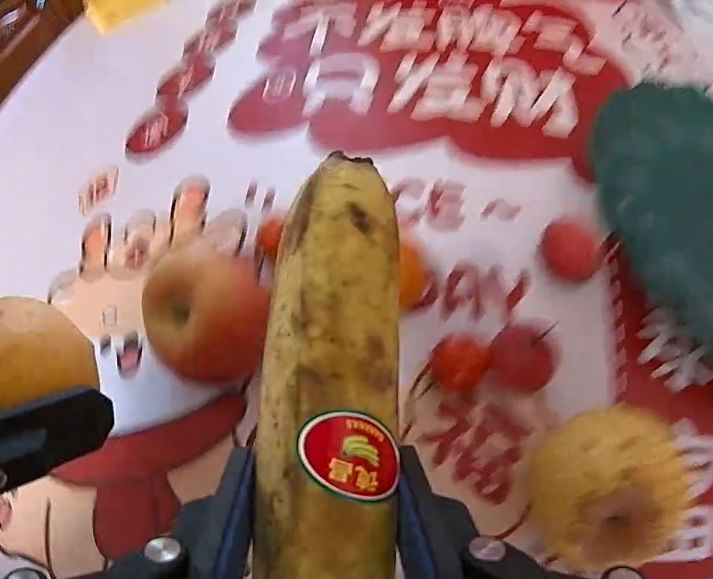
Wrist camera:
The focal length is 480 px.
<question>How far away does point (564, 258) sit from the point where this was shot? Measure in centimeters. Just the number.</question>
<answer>22.0</answer>
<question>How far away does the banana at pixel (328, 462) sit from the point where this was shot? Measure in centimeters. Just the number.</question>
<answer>9.2</answer>
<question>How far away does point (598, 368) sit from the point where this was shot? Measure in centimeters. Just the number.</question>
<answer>21.2</answer>
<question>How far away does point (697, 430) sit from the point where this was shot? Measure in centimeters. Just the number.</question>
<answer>18.8</answer>
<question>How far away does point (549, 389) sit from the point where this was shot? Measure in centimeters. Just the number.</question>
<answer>21.1</answer>
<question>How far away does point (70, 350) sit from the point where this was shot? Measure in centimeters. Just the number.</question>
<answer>11.0</answer>
